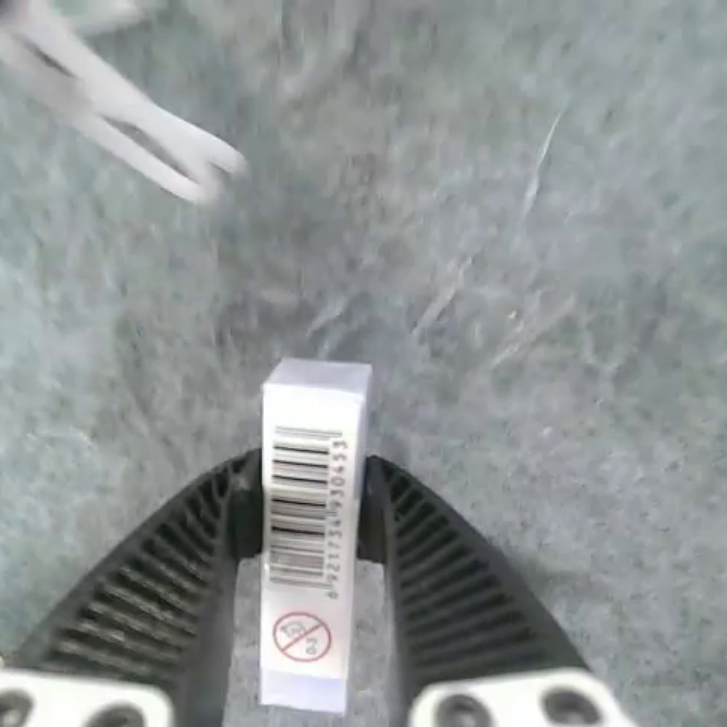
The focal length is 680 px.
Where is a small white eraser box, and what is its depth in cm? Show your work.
Location: (312, 453)
Edge pixels: (262, 532), (356, 538)
Size in the image = √((356 - 262)² + (538 - 532)²) = 94 px
Actual size ≈ 1.7 cm
Distance from the camera = focal length × actual size / size in the image = 680 × 1.7 / 94 = 12.3 cm
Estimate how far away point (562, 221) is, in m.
0.26
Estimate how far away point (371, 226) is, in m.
0.26
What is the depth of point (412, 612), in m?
0.09
